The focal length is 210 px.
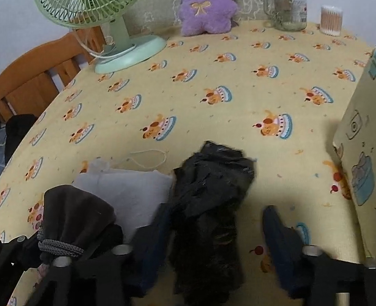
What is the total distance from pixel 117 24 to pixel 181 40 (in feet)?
0.509

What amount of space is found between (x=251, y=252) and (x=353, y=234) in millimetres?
72

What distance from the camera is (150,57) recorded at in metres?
0.395

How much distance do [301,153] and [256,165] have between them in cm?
4.1

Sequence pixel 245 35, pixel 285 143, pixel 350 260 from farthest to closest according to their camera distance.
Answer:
pixel 245 35 > pixel 285 143 > pixel 350 260

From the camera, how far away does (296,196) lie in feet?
0.433

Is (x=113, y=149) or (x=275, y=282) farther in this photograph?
(x=113, y=149)

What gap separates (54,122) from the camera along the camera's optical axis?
1.001ft

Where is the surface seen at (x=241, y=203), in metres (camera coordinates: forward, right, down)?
(0.140, 0.037, 0.036)

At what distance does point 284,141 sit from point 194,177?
0.095m

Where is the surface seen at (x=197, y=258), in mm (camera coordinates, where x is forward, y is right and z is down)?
(96, 4, 53)

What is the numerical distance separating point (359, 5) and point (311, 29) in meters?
0.234

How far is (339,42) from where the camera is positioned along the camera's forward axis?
0.315 meters

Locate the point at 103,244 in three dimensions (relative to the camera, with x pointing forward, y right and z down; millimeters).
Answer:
(107, -51, 52)

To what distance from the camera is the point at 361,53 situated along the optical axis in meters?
0.269

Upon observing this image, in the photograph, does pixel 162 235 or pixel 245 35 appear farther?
pixel 245 35

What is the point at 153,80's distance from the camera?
1.012 ft

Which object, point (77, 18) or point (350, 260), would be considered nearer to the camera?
point (350, 260)

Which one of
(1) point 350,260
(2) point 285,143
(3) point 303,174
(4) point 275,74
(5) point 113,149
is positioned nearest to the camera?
(1) point 350,260

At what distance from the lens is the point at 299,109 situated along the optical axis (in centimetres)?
19.3

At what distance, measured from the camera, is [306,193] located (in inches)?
5.18

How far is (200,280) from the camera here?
9.2 centimetres

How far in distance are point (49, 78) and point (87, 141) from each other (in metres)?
0.680
